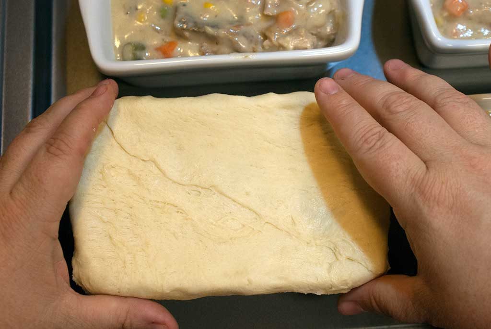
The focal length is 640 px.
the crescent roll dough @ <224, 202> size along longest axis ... 0.16 m
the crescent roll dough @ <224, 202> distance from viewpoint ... 0.34 m
